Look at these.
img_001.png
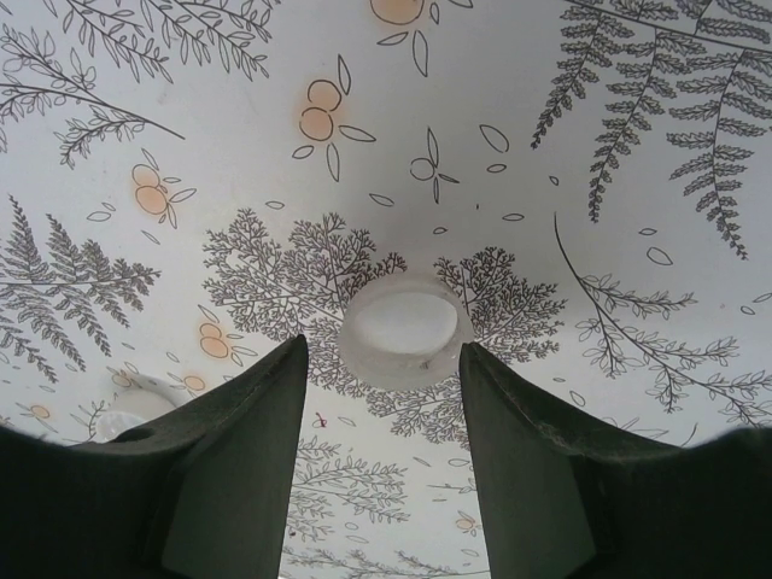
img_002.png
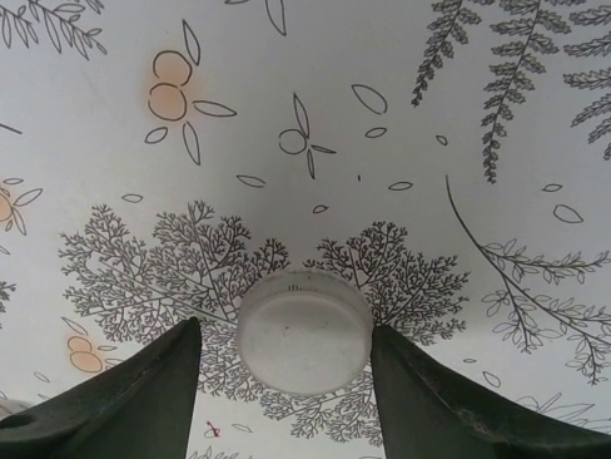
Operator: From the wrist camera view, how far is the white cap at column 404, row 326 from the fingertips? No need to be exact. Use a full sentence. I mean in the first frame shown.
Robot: The separation between the fingertips and the white cap at column 404, row 326 measures 14 millimeters.
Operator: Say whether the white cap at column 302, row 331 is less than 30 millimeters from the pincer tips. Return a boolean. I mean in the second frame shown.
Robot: True
